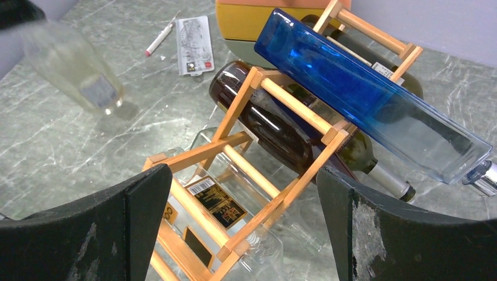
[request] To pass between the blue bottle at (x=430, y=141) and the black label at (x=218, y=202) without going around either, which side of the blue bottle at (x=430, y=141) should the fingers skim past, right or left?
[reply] left
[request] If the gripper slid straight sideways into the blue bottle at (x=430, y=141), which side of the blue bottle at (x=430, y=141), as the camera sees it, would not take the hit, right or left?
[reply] right
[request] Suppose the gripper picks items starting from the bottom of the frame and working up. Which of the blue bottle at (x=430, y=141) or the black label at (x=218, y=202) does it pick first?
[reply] the black label
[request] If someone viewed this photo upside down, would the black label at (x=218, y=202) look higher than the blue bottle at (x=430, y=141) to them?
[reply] yes
